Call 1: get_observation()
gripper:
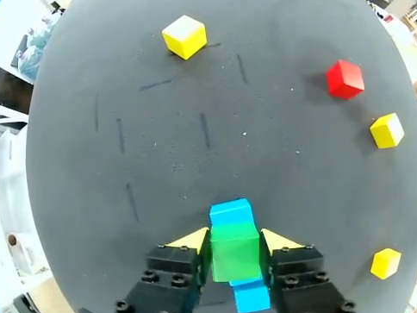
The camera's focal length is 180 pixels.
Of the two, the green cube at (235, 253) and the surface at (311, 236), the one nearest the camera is the green cube at (235, 253).
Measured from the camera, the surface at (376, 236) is 14 centimeters away.
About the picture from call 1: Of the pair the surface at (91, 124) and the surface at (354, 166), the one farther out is the surface at (91, 124).
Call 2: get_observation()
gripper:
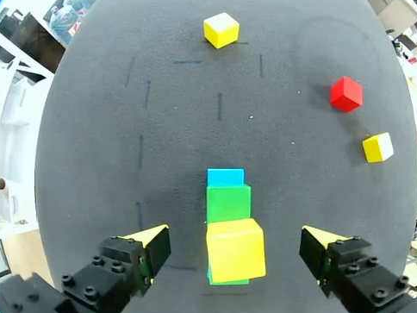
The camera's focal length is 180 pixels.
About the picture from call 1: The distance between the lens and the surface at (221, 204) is 15 centimeters.
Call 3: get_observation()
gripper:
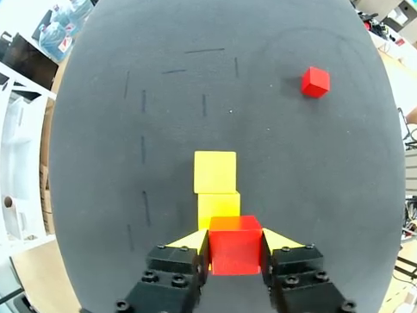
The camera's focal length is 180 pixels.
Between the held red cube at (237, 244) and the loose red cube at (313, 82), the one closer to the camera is the held red cube.
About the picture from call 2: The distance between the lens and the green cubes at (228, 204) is 12 centimeters.
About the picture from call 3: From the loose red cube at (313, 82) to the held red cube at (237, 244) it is 21 centimeters.
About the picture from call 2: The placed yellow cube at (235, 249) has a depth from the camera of 9 centimeters.
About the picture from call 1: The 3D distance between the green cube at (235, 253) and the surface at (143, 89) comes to 17 centimeters.
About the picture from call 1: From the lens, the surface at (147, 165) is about 16 centimeters away.
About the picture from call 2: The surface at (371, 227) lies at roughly 16 centimeters from the camera.
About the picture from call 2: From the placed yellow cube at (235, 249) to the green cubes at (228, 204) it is 4 centimeters.
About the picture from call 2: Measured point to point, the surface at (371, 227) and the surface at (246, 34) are 32 centimeters apart.
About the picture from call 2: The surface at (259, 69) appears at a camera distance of 19 centimeters.
